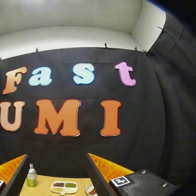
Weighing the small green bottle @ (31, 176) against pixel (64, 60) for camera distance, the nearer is the small green bottle @ (31, 176).
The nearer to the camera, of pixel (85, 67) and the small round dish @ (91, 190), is the small round dish @ (91, 190).
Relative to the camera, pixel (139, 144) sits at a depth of 83.3 cm.
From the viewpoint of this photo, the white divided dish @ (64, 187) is 42.1 cm away.
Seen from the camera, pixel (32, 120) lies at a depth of 79.0 cm.
